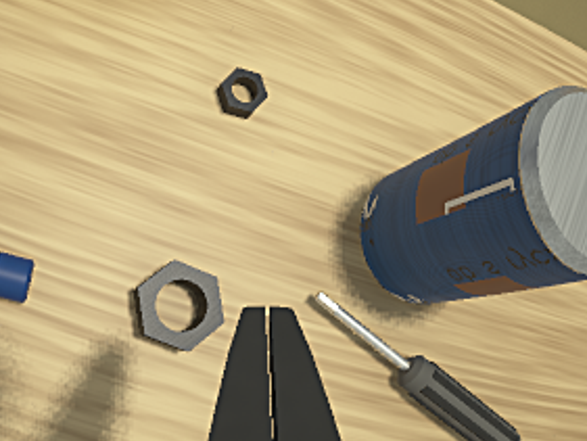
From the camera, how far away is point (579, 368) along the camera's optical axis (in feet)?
1.108

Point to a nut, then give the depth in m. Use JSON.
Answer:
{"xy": [201, 293], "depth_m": 0.259}

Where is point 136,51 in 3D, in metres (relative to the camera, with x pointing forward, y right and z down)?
(0.279, -0.070, -0.076)

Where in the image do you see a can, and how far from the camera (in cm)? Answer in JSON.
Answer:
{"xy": [514, 205], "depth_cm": 19.7}

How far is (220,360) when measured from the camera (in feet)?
0.884

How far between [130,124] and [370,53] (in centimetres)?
12.9

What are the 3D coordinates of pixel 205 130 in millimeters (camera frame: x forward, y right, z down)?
(284, -39, -40)

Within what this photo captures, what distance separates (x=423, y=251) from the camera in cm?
25.2

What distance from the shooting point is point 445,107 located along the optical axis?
33.4 centimetres

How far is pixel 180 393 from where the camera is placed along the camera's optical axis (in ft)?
0.856

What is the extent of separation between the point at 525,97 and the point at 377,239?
0.145 m

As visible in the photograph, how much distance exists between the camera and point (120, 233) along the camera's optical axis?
0.863 ft

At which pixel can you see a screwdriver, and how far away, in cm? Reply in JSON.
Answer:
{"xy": [439, 393], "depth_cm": 28.4}

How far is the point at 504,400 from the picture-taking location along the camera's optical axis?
1.038 feet

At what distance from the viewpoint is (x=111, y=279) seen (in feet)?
0.849
